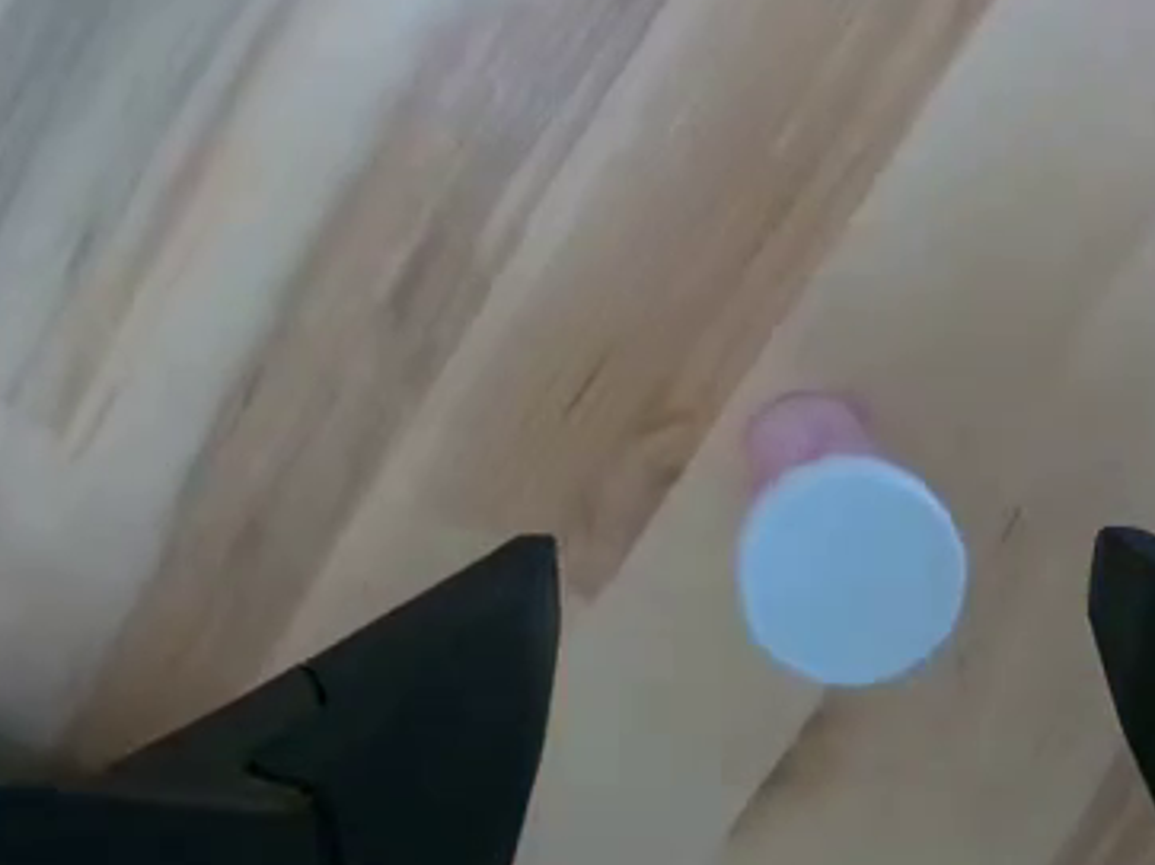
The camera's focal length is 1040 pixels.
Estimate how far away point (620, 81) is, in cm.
16.8
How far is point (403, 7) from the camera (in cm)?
16.4
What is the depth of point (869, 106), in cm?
17.0
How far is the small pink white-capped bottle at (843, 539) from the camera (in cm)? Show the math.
Real span ≈ 2.6 cm
Endpoints: (741, 539), (961, 539)
Span in pixels = 961 - 741 = 220 px
Depth = focal length · real span / span in pixels = 1040 · 2.6 / 220 = 12.3 cm
